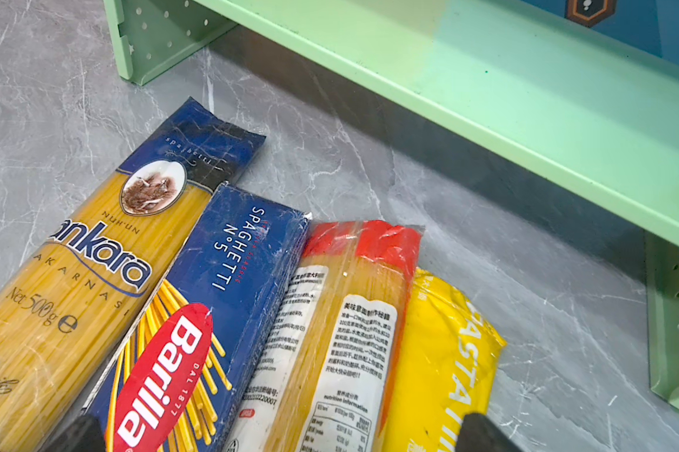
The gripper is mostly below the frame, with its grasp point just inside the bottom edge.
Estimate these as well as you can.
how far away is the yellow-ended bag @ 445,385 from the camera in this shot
22.9 cm

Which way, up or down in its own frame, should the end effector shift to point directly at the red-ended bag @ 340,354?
Down

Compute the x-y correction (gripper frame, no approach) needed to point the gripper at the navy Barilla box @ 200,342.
Left: 4.4 cm and down: 7.1 cm

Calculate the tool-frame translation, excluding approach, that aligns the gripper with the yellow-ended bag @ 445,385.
Right: 9.4 cm and down: 10.2 cm

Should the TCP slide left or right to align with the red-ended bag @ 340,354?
Right

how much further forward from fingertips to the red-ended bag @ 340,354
9.7 cm

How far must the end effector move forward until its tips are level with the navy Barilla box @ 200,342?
10.0 cm

